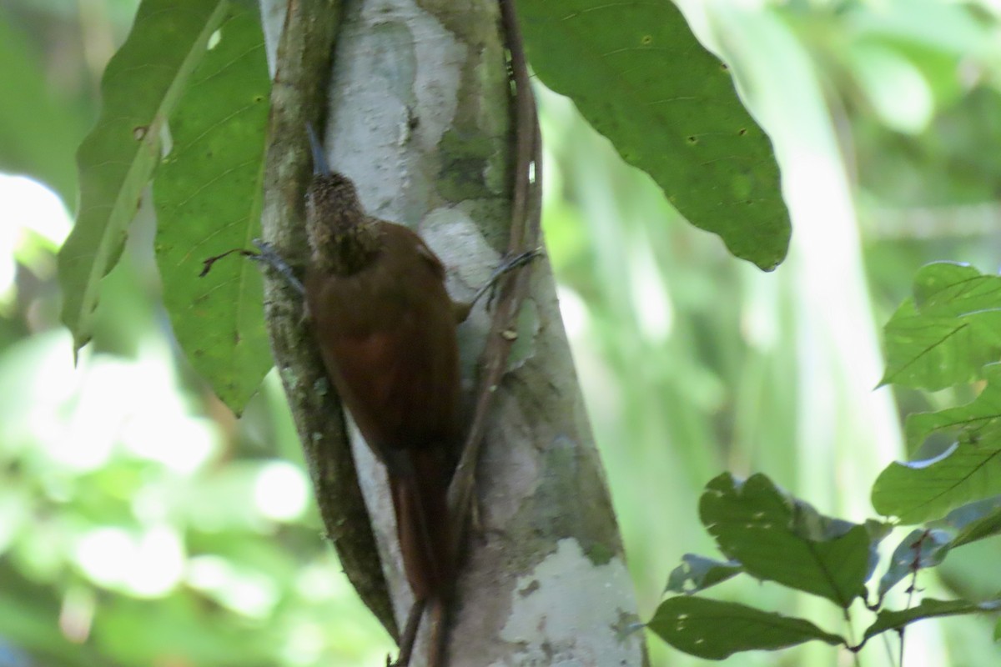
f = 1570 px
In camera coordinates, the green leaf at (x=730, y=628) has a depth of 0.87 m.
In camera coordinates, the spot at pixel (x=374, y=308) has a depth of 0.90 m.
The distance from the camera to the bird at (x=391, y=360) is 0.88 m.
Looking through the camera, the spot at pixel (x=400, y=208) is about 0.93 m away.
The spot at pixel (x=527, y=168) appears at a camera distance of 0.94 m.
